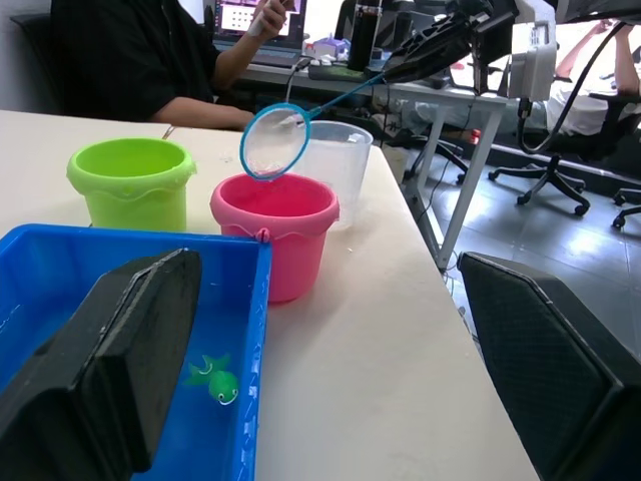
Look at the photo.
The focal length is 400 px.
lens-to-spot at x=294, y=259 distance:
0.323 m
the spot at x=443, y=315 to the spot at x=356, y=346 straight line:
0.097 m
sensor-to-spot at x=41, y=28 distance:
0.930 m
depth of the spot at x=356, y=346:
0.326 m
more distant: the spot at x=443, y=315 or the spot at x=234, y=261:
the spot at x=443, y=315
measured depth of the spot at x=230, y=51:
1.160 m
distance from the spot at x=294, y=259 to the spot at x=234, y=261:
0.049 m
